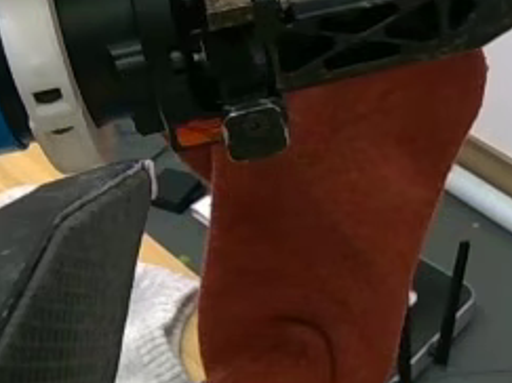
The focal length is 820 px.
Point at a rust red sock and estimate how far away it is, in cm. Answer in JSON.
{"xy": [298, 314], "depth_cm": 30.5}
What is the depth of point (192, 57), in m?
0.168
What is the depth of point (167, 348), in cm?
36.3
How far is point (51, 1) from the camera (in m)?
0.159
